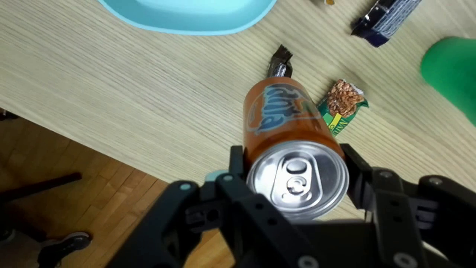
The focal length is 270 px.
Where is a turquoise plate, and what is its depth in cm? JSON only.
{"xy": [180, 17], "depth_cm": 27.7}
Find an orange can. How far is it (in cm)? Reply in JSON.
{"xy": [295, 164], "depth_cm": 14.4}
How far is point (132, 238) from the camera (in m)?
0.09
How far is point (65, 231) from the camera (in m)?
1.47
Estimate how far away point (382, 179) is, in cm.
12.3
